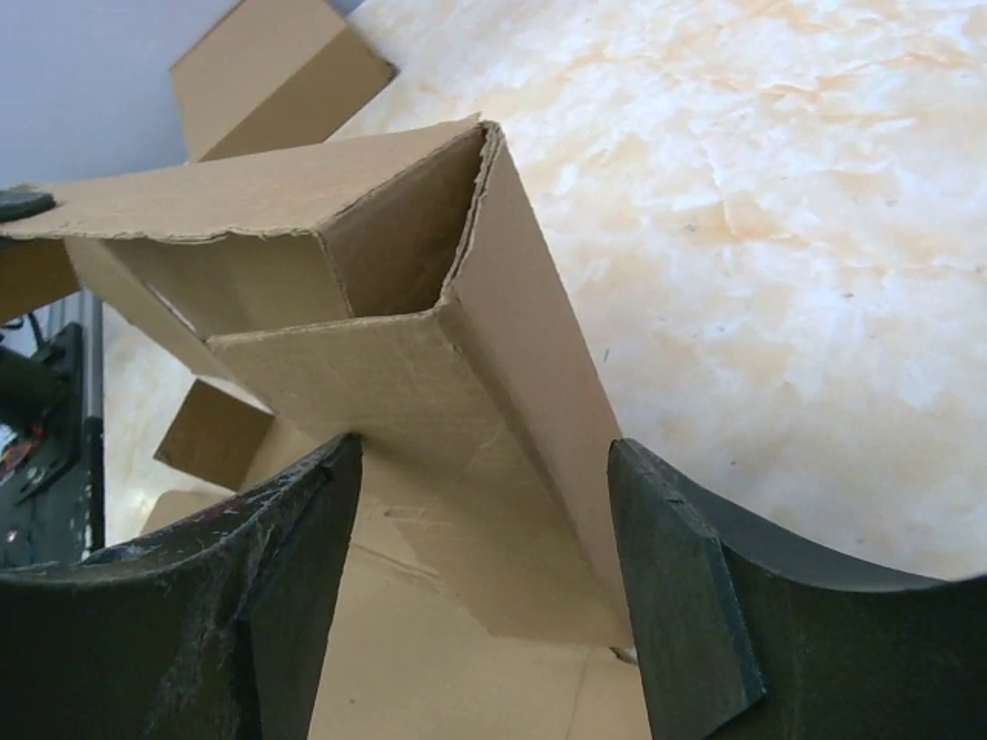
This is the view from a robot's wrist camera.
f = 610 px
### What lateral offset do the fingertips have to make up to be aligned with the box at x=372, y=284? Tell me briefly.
The left/right displacement of the box at x=372, y=284 relative to the tool tip is 2.2cm left.

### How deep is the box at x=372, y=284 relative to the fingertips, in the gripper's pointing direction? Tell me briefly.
Depth-wise, along the approach, the box at x=372, y=284 lies in front of the fingers by 1.6cm.

